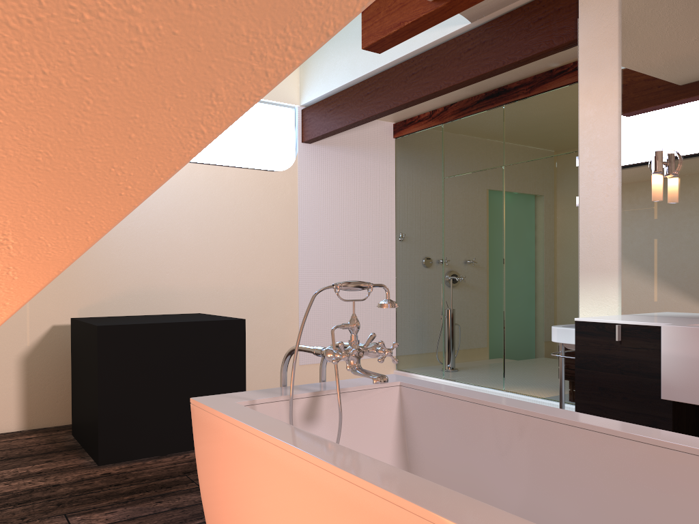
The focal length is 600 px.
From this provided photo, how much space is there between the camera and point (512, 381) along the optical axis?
467cm

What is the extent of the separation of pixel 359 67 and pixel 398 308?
2.27 metres

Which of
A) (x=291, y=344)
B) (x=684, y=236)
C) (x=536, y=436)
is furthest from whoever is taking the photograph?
(x=291, y=344)

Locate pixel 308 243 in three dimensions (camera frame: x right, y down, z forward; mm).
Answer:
(-361, -370, 5291)

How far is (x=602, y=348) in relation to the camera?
2454 millimetres

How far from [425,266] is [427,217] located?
437 millimetres

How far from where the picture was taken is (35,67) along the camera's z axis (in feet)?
1.55

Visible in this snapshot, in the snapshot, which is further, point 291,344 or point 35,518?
point 291,344

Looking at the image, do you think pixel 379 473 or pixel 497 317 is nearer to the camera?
pixel 379 473

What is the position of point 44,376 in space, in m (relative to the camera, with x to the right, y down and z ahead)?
(-2.09, 0.62, 4.15)

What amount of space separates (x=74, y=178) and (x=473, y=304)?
459 centimetres

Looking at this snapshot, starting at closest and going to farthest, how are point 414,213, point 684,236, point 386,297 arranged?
1. point 386,297
2. point 684,236
3. point 414,213

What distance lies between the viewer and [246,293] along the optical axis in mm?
4971

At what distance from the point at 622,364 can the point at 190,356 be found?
7.69ft

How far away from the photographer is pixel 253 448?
1.50 metres

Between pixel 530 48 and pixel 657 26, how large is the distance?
72 cm

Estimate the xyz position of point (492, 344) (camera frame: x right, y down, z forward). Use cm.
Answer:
(114, 47, 482)

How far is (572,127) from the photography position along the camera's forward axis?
4215mm

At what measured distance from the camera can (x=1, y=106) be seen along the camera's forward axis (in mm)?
496

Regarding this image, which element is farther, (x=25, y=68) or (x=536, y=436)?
(x=536, y=436)

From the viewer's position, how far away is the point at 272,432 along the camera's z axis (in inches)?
57.0

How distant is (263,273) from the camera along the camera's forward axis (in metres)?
5.05

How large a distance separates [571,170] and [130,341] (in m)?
3.10
